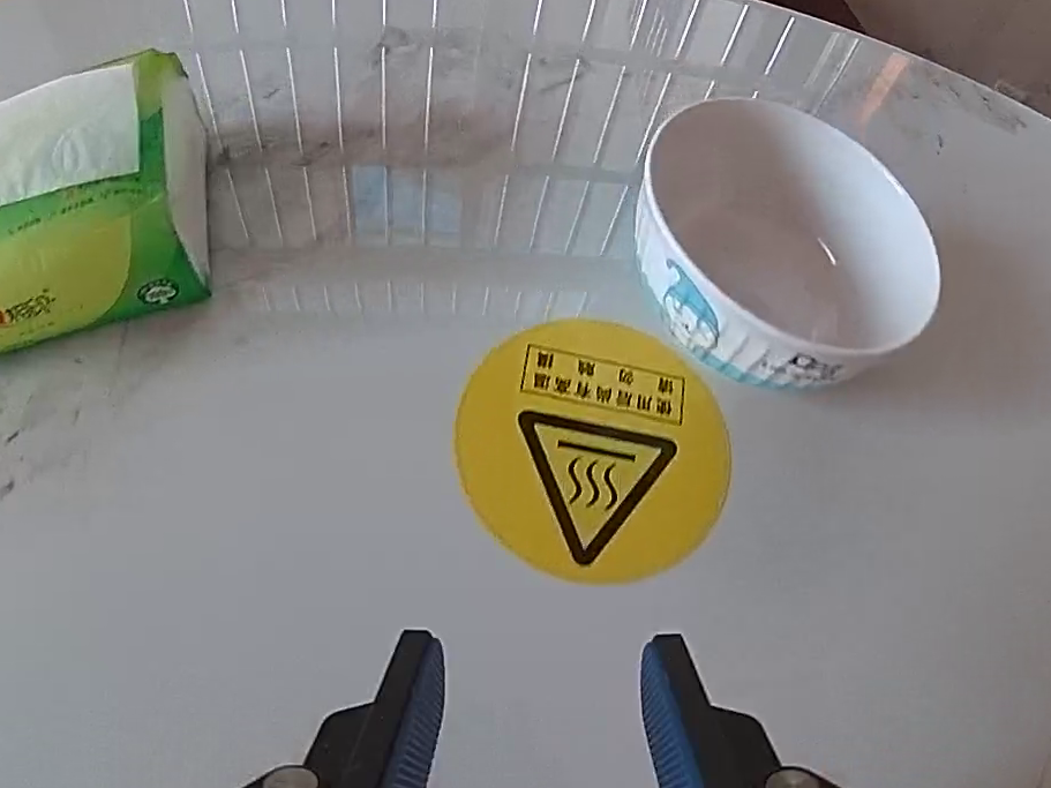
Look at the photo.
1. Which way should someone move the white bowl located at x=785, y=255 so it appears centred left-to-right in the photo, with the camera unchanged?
left
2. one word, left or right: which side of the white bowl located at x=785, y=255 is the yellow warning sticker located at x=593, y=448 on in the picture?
left
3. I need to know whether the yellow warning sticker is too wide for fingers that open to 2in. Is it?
Yes.
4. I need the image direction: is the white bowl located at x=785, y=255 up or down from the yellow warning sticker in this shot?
up
